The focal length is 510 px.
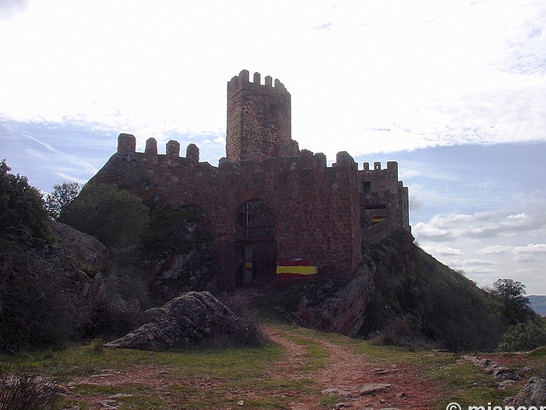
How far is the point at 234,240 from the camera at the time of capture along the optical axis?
85.2 feet

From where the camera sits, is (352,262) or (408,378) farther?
(352,262)

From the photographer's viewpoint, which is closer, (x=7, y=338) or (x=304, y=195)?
(x=7, y=338)

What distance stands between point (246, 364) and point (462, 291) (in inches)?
993

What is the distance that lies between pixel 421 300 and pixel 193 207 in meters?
13.9

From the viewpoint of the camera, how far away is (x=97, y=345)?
1072 centimetres

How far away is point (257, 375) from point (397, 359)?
3876 millimetres

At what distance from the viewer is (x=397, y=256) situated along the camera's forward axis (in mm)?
29870

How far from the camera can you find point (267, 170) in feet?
85.1

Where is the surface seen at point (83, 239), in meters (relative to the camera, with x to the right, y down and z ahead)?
(-6.34, 1.15, 17.25)

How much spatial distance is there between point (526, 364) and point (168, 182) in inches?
847

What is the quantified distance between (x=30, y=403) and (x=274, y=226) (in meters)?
20.8

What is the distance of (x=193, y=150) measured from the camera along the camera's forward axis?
92.7ft

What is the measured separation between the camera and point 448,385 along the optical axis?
330 inches

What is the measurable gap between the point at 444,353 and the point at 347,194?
12541mm

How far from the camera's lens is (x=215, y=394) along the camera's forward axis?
8293mm

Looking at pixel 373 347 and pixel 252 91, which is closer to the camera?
pixel 373 347

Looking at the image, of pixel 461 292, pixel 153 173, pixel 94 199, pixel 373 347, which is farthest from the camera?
pixel 461 292

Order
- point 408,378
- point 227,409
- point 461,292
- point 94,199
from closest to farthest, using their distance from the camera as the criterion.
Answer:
point 227,409 < point 408,378 < point 94,199 < point 461,292

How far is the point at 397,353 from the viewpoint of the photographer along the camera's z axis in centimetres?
1380

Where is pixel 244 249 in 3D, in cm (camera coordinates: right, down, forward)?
(-150, 233, 2684)

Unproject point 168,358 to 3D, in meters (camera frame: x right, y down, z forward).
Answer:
(-2.22, 3.26, 10.94)

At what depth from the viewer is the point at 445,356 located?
11198 millimetres
